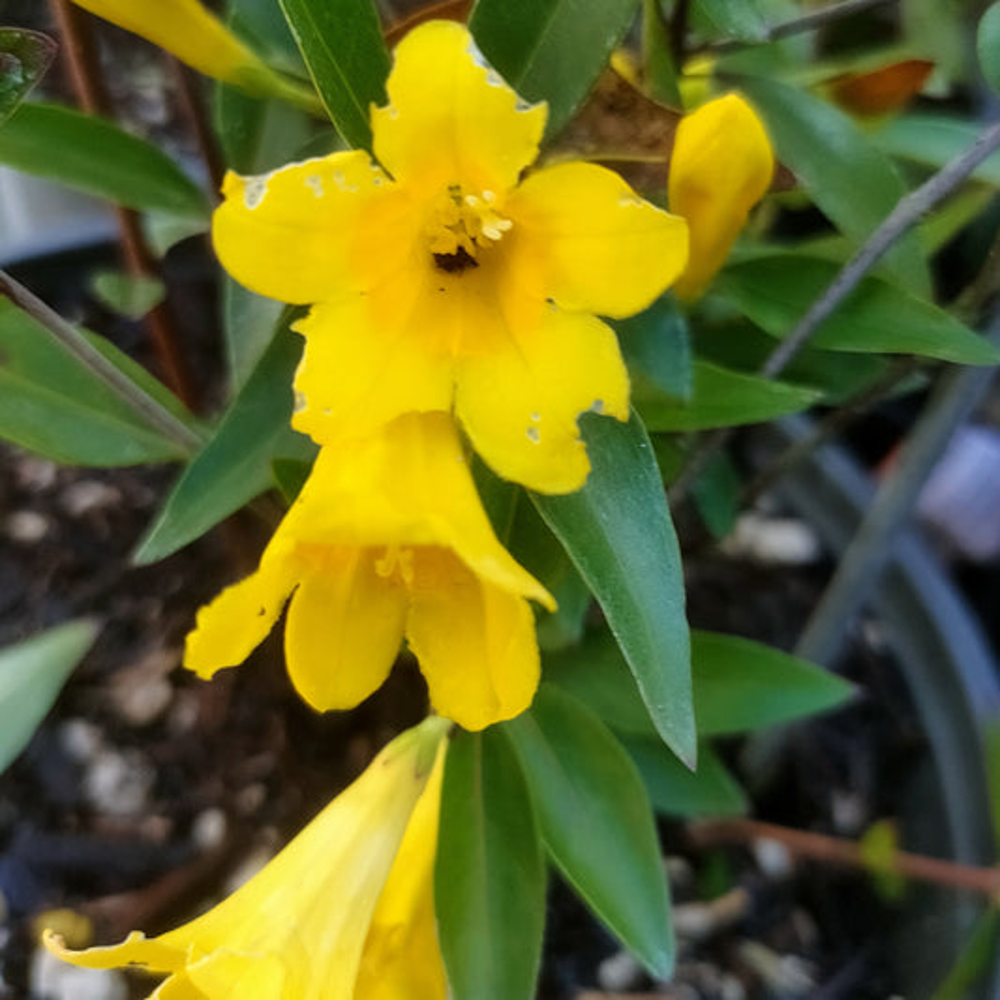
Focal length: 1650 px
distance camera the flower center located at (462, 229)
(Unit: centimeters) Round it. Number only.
12
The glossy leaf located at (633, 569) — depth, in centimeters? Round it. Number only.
11
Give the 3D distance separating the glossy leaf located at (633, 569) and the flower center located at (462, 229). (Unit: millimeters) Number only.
27
